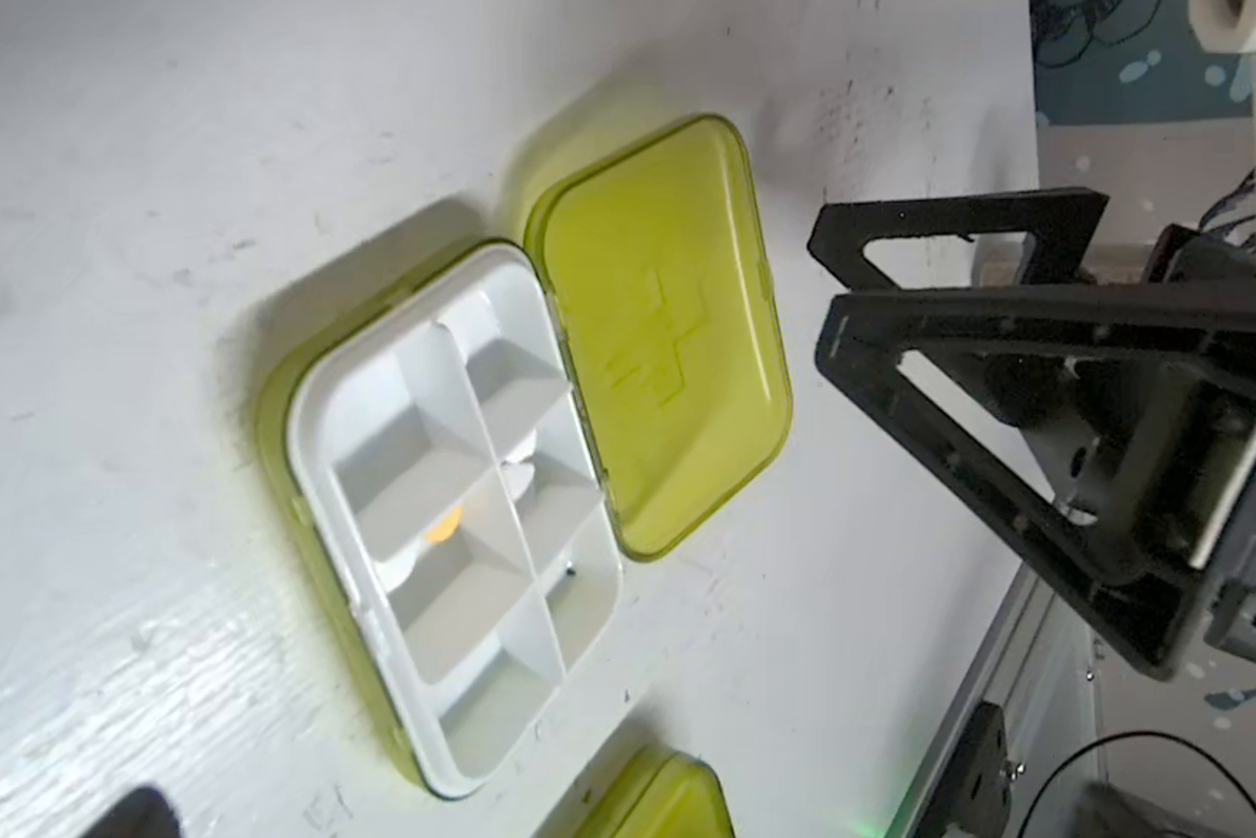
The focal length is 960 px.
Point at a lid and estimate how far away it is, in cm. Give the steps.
Location: (640, 239)
Edge pixels: (622, 152), (729, 498)
Size in pixels = √((729 - 622)² + (498 - 152)²) = 362 px
Real size ≈ 10.2 cm
Depth = focal length · real size / size in pixels = 960 · 10.2 / 362 = 27.0 cm
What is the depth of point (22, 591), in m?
0.145
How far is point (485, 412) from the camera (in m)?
0.209
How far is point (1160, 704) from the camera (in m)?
0.678
